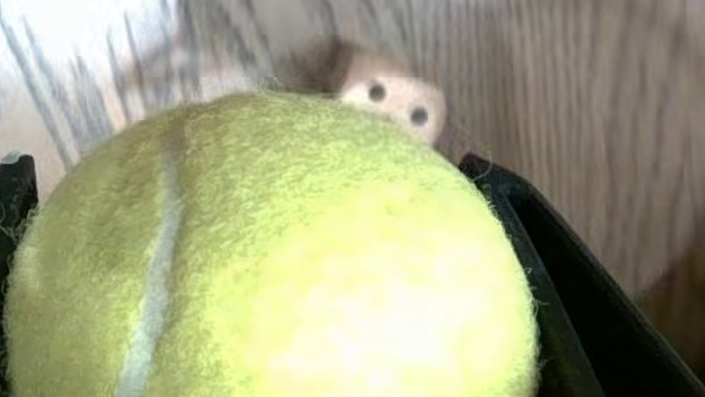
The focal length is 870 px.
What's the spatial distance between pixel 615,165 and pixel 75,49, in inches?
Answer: approx. 10.7 inches
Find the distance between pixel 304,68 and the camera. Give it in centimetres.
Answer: approx. 42.1 centimetres
